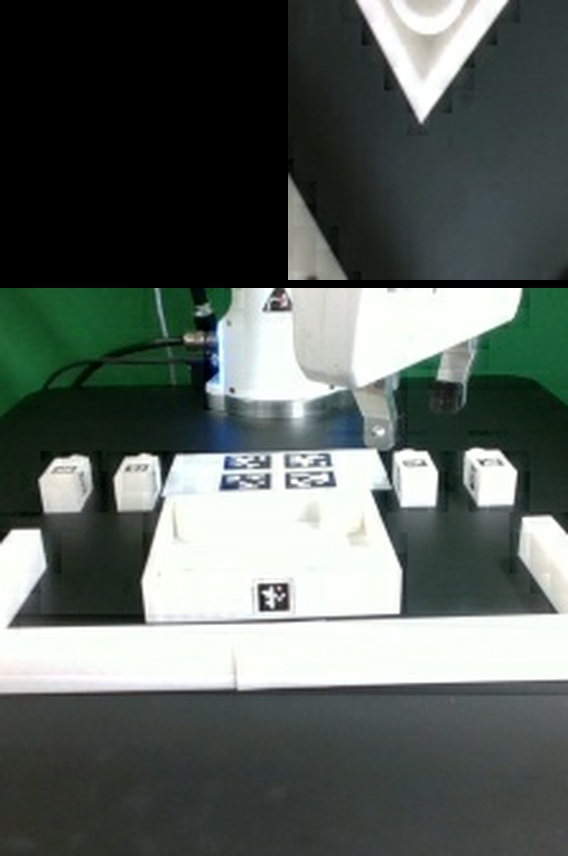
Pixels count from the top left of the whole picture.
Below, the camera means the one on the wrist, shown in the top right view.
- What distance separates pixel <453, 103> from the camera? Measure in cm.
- 19.6 cm
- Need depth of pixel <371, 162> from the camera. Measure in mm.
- 204 mm
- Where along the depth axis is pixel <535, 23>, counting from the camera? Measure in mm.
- 187 mm
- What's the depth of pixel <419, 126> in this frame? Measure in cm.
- 19.9 cm
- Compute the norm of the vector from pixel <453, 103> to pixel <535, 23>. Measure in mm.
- 41 mm
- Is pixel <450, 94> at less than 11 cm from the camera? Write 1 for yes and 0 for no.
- 0
